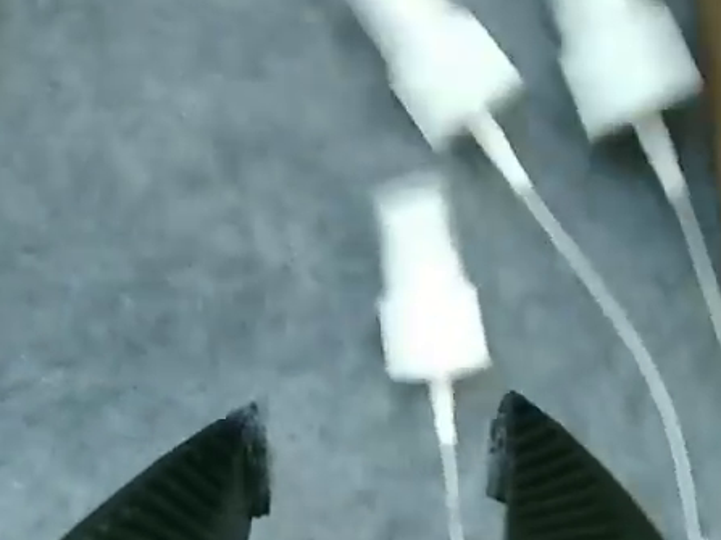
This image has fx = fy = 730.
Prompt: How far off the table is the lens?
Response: around 17.1 centimetres

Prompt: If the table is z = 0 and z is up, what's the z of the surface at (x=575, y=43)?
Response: around 1.7 centimetres

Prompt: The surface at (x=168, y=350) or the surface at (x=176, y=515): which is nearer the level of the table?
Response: the surface at (x=168, y=350)

